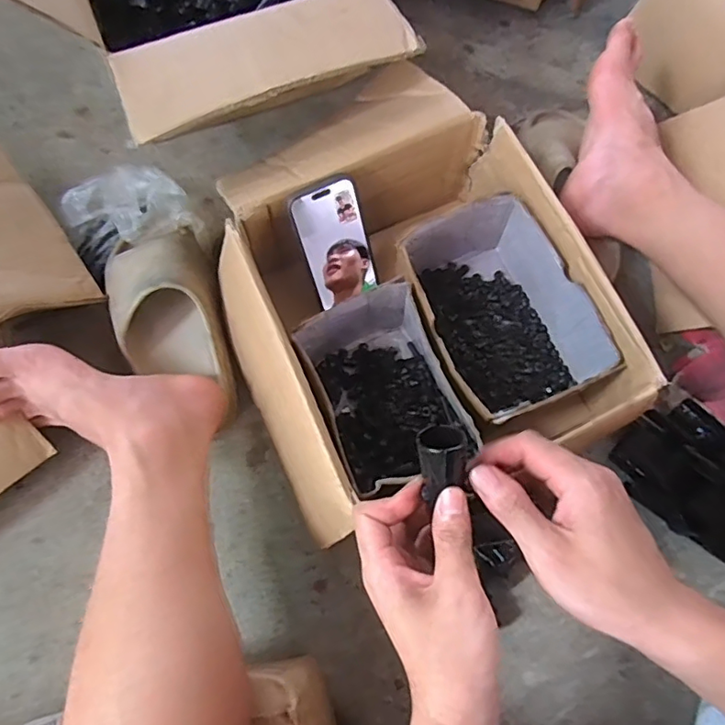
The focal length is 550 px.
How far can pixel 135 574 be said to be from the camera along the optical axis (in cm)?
40.2

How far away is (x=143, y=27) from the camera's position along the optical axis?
2.265ft

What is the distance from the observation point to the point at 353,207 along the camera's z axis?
1.810ft

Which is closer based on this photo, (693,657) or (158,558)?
(693,657)

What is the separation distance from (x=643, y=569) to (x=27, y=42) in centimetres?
94.6

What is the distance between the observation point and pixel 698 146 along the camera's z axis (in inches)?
24.43

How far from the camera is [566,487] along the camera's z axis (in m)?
0.322

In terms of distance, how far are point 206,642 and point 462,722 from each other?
186mm

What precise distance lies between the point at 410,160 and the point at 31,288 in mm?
402

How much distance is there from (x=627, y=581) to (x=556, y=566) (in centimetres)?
3.6

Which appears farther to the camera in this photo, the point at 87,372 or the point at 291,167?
the point at 291,167

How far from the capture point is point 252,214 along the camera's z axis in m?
0.526

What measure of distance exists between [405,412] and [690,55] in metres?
0.574

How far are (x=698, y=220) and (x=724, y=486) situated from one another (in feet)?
0.855

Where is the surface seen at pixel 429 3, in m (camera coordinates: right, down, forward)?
(0.096, -0.514, 0.789)

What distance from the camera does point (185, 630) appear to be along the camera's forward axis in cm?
37.8

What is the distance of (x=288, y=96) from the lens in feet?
1.802

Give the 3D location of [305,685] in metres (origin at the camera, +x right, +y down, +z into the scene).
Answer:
(-0.045, 0.254, 0.433)

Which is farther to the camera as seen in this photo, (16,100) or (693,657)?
(16,100)

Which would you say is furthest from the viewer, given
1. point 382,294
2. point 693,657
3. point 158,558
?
point 382,294

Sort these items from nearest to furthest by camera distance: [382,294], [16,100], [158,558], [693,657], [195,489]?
[693,657], [158,558], [195,489], [382,294], [16,100]

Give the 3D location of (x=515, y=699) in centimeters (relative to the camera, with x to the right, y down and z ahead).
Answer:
(14.5, 32.0, 52.4)

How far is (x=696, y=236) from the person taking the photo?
1.715 feet
